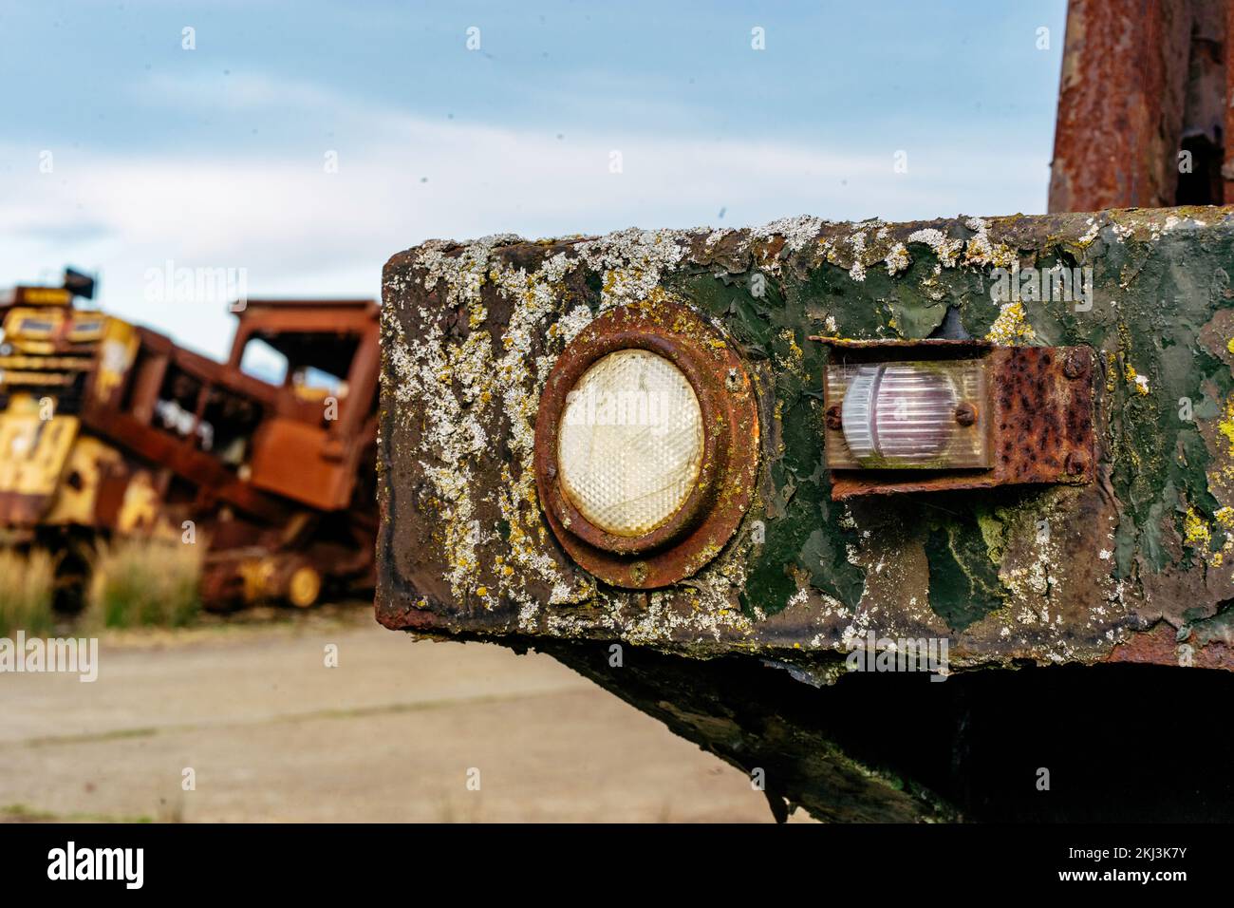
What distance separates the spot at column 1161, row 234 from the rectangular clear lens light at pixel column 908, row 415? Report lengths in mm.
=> 148
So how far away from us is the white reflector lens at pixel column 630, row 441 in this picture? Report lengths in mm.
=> 1049
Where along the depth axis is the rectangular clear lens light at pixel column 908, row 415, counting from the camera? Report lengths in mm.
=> 955
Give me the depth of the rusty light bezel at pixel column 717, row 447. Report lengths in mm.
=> 1031
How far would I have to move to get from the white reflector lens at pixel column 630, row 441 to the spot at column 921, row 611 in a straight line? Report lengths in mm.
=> 169
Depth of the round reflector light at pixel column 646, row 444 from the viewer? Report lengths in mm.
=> 1046
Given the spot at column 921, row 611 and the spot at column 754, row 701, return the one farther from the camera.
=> spot at column 754, row 701
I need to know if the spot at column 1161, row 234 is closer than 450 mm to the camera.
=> no
